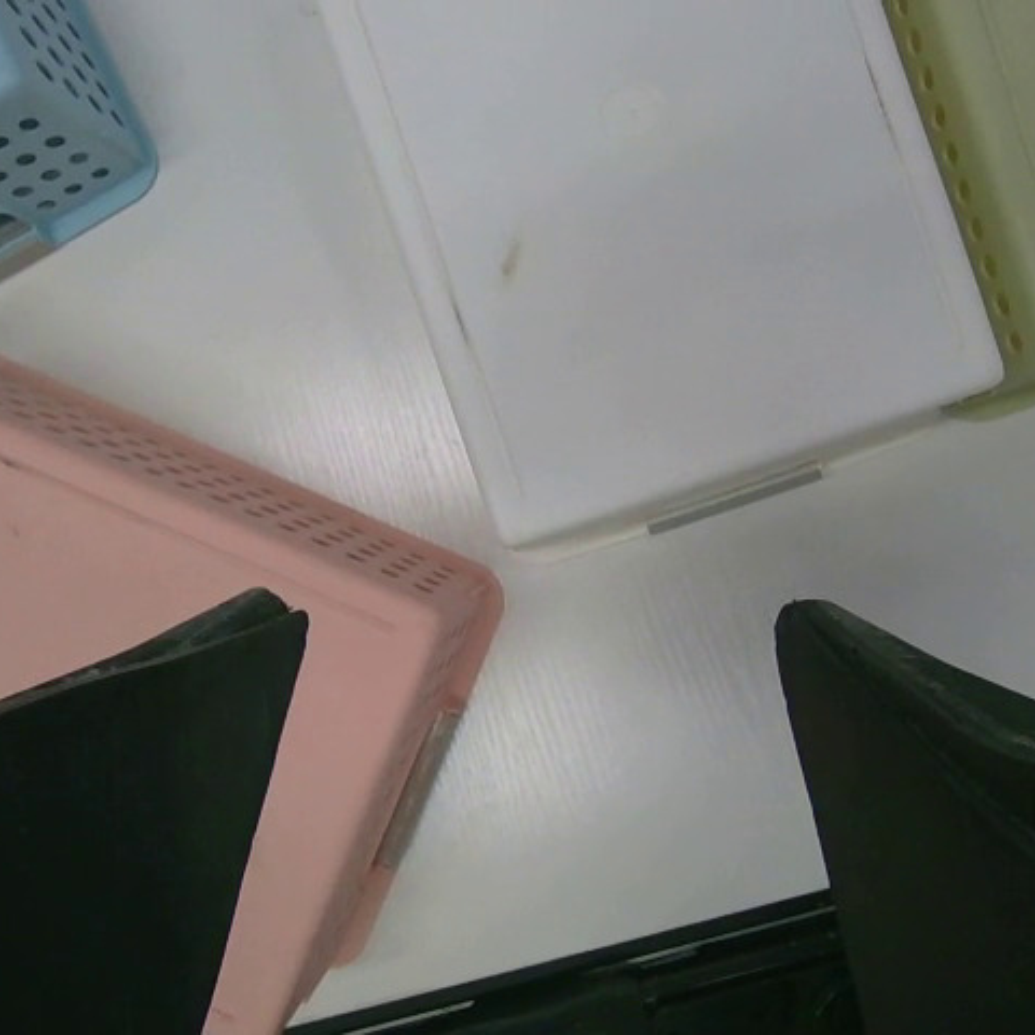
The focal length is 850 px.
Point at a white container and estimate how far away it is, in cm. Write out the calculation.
Pixel: (675, 225)
Edges: (417, 290), (919, 124)
Apparent size = √((919 − 417)² + (290 − 124)²) = 529 px
Physical size ≈ 18.9 cm
Distance from the camera = focal length × physical size / apparent size = 850 × 18.9 / 529 = 30.4 cm
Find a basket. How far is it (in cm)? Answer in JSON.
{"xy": [5, 141], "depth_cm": 33.7}
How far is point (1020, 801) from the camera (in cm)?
7.6
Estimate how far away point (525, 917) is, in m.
0.396
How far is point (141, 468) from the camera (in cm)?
32.7
